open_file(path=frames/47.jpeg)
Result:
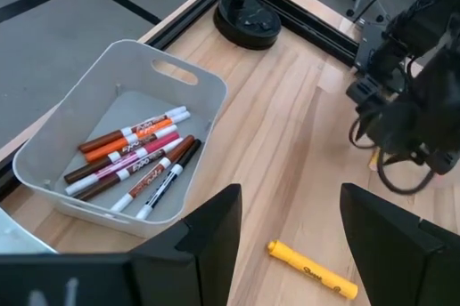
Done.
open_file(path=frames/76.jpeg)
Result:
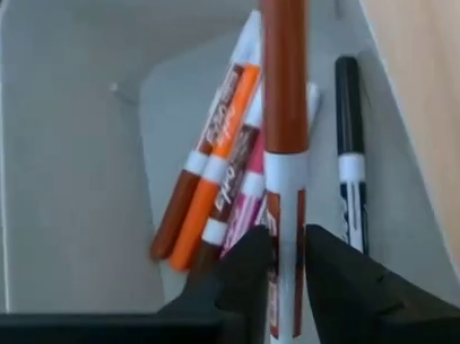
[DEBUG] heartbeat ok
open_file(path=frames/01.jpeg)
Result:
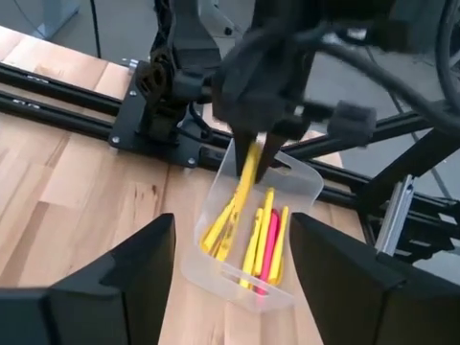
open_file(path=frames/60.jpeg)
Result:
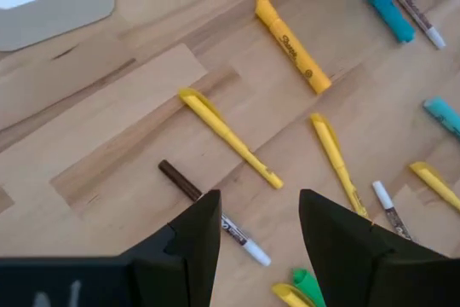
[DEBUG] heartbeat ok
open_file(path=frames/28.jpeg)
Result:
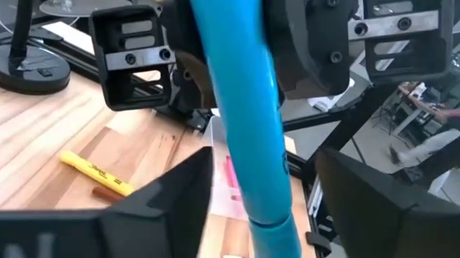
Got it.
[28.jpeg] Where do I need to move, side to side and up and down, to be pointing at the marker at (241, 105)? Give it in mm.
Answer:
left 11 millimetres, then up 29 millimetres
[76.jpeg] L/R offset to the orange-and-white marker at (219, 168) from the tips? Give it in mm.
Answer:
left 27 millimetres
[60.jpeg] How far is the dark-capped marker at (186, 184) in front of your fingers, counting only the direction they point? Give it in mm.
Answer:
130 millimetres
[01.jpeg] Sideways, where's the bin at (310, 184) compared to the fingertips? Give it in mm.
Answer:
right 135 millimetres
